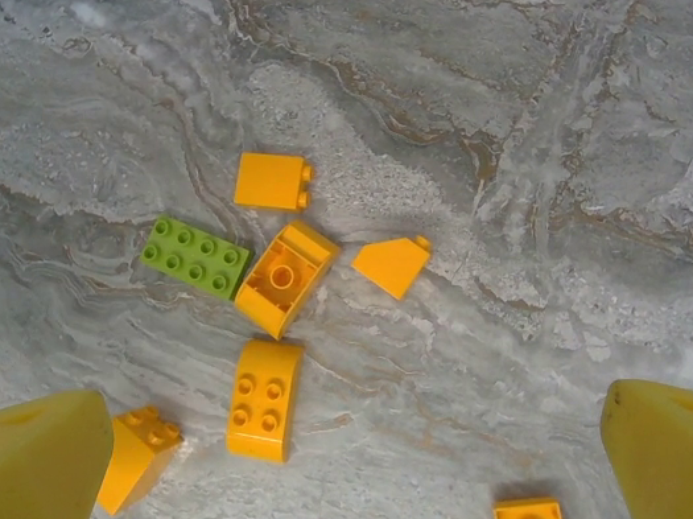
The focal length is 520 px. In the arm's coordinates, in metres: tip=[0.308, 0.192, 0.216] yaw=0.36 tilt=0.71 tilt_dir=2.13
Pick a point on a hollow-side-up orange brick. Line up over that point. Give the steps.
Hollow-side-up orange brick: pixel (283, 280)
Going straight down, the gripper lands at: (415, 365)
Offset right in the image ≈ -0.070 m
Offset up in the image ≈ 0.047 m
Image right, in the arm's axes = (cos(yaw), sin(yaw)) = (cos(0.36), sin(0.36)) = (0.936, 0.352)
Image up, in the arm's axes = (-sin(yaw), cos(yaw)) = (-0.352, 0.936)
Move = offset right × image right + offset up × image up = -0.070 × (0.936, 0.352) + 0.047 × (-0.352, 0.936) = (-0.082, 0.019) m
New position = tip + move = (0.308, 0.192) + (-0.082, 0.019) = (0.226, 0.211) m
Distance to move = √((-0.082)² + 0.019²) = 0.084 m
Lined up before the move (within 0.02 m)? 0.084 ≥ 0.02, so no
